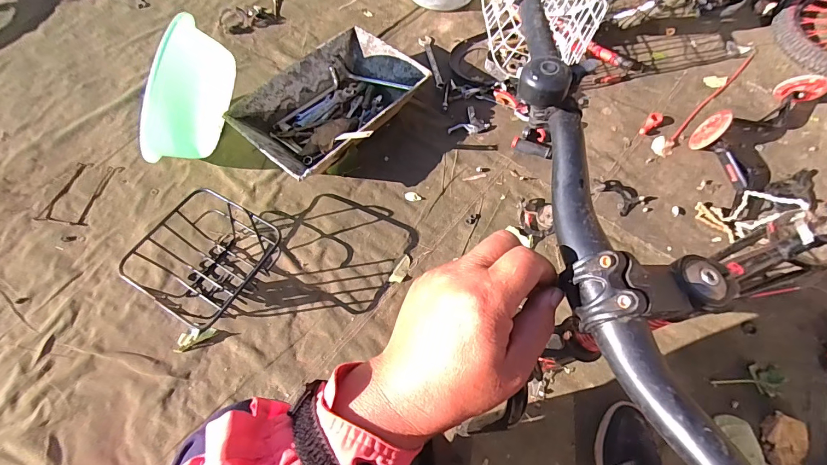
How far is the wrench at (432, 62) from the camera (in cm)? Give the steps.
Edge pixels: (423, 36), (444, 86)
Real size parallel to the image plane: about 16.3 cm
Apparent size = sqrt((444 - 423)^2 + (86 - 36)^2) = 54 px
Focal length: about 370 px
Depth = focal length * real size / apparent size = 370 * 16.3 / 54 = 111.7 cm
